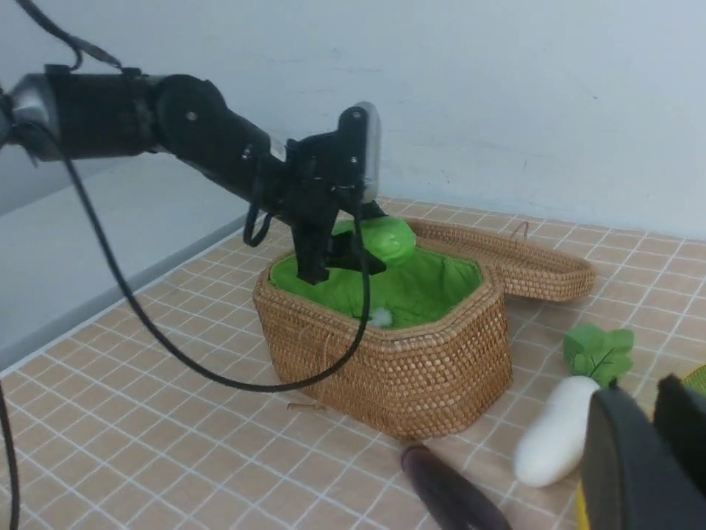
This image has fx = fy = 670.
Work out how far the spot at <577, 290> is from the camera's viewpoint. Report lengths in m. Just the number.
0.722

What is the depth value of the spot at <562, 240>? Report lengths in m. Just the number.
0.928

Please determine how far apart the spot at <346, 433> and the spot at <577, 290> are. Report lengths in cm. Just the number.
29.5

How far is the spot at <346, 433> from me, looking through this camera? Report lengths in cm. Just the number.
67.3

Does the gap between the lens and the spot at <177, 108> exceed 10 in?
Yes.

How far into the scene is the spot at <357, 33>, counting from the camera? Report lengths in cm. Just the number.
107.7

